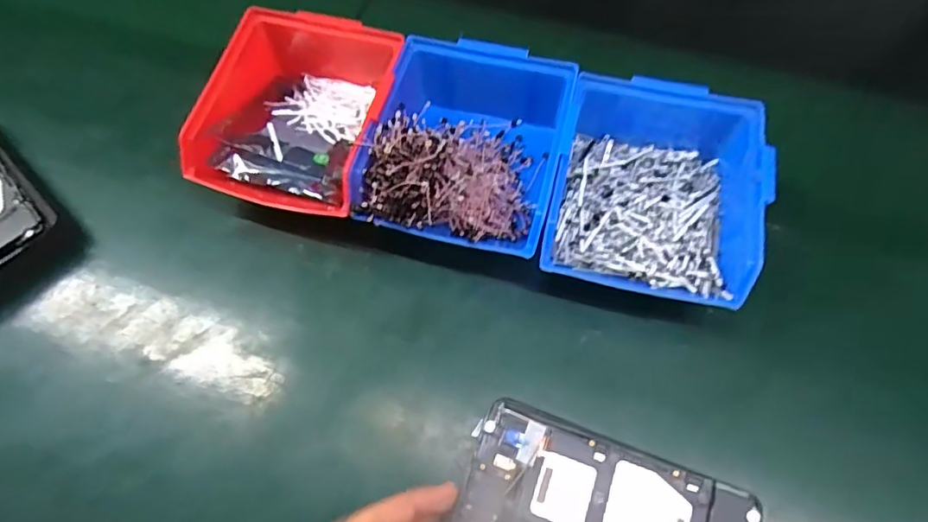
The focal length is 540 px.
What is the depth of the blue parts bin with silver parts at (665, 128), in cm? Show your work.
Edge pixels: (560, 154), (775, 195)
True span ≈ 14.8 cm
Span in the image = √((775 - 560)² + (195 - 154)²) = 219 px
Depth = focal length × true span / span in the image = 540 × 14.8 / 219 = 36.5 cm
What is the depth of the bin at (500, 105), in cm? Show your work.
Edge pixels: (492, 43), (442, 241)
True span ≈ 14.3 cm
Span in the image = √((492 - 442)² + (241 - 43)²) = 204 px
Depth = focal length × true span / span in the image = 540 × 14.3 / 204 = 37.9 cm
